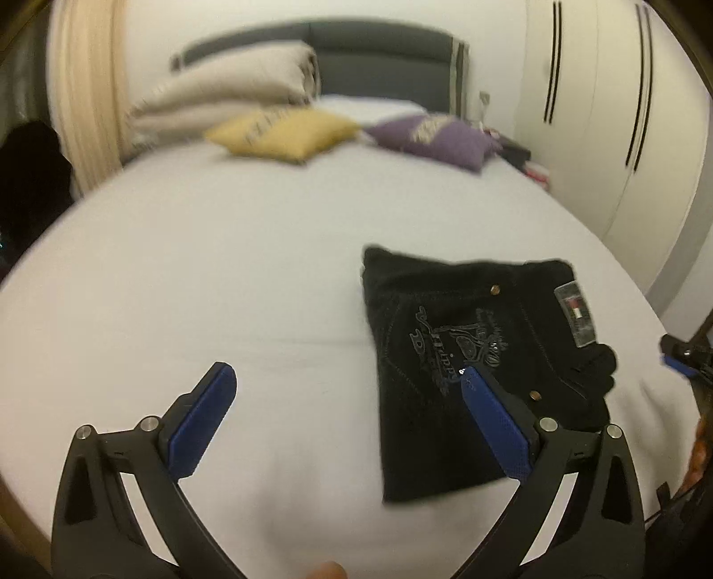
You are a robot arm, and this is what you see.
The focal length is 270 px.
### Estimate how far from the lens the surface at column 461, row 274 is. Round it.
0.26 m.

### Estimate how far from the lens the surface at column 269, row 178 is. Round it.
0.62 m.

### Estimate how far from the lens the surface at column 250, row 71 is. Round it.
0.94 m.

### Estimate how far from the lens the surface at column 186, row 259 is. Round it.
0.38 m.

